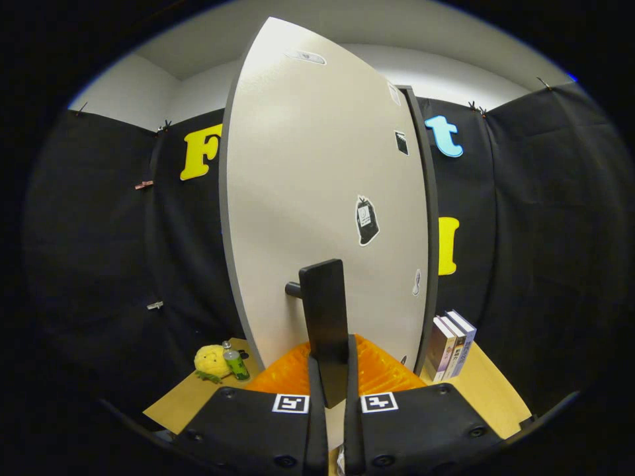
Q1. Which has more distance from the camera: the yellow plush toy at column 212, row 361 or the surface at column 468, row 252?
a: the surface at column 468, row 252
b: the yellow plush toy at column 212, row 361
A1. a: the surface at column 468, row 252

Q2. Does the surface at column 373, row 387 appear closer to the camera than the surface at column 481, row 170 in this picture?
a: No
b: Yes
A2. b: Yes

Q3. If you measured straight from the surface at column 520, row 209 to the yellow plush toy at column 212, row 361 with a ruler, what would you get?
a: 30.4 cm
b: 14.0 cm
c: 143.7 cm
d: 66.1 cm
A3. c: 143.7 cm

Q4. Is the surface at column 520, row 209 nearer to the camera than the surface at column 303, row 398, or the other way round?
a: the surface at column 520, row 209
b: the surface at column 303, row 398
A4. b: the surface at column 303, row 398

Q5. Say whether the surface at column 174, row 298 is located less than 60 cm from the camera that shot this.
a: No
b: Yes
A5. a: No

